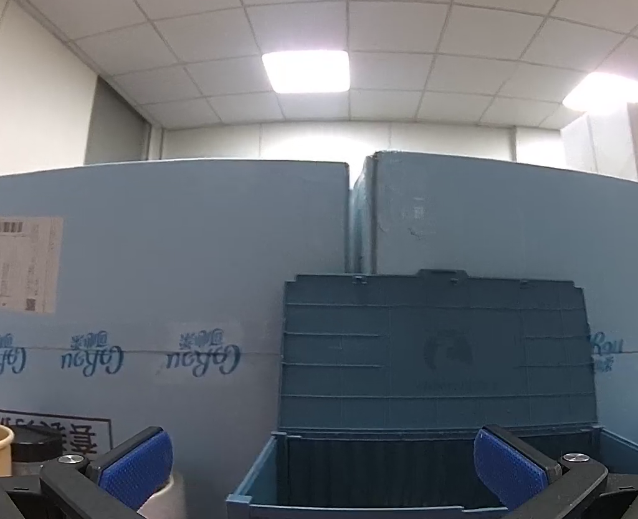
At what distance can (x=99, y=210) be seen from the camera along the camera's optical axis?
1.032 feet

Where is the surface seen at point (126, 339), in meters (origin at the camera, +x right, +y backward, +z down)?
(-0.137, -0.307, 0.054)

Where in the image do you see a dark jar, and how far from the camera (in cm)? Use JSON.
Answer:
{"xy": [34, 451], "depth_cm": 24.2}

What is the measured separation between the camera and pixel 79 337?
1.000 ft

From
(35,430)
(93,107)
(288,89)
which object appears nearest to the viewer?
(35,430)

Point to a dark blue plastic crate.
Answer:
(349, 504)

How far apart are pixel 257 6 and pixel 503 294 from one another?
8.668 feet

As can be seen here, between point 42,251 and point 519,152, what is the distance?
167.36 inches

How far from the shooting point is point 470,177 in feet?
1.00

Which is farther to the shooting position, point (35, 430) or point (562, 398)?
point (35, 430)

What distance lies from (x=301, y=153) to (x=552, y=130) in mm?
2341

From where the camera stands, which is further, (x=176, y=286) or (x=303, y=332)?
(x=176, y=286)

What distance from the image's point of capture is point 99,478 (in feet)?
0.29

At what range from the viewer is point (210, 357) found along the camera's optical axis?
30.9 centimetres

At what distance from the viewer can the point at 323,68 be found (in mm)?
3122

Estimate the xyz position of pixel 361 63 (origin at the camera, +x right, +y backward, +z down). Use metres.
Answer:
(0.289, -3.085, -1.394)

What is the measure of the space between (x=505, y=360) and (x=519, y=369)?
11 mm

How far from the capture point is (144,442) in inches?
4.44

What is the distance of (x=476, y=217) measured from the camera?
0.30 meters
